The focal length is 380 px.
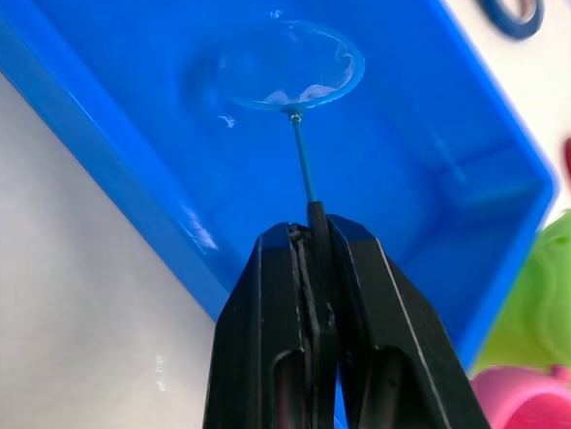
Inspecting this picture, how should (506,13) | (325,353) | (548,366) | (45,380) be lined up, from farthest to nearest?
(506,13) → (548,366) → (45,380) → (325,353)

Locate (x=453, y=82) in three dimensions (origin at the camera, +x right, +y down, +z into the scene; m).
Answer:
(0.105, -0.082, 0.236)

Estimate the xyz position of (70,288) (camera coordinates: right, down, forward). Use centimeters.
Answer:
(-9.4, 3.2, 16.2)

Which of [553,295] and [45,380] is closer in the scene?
[45,380]

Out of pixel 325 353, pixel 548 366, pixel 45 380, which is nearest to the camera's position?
pixel 325 353

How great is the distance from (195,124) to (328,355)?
0.162m

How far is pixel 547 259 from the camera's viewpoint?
8.69 inches

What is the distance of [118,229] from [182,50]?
0.333 ft

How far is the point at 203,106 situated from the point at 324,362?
0.170 meters

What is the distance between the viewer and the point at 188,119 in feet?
0.647

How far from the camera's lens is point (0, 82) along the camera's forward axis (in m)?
0.163

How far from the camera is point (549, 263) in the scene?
219mm

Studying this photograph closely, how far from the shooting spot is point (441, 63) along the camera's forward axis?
0.234 metres

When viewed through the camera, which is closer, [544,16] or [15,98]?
[15,98]

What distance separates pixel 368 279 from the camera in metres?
0.066

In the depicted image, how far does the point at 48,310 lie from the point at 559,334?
260mm

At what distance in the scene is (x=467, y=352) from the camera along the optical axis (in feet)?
0.534

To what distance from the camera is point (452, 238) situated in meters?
0.243

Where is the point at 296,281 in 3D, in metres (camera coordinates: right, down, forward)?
(0.002, 0.012, 0.067)

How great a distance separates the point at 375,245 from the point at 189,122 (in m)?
0.150

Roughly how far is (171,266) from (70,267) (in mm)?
43

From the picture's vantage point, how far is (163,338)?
176mm

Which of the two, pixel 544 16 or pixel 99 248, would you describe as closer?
pixel 99 248
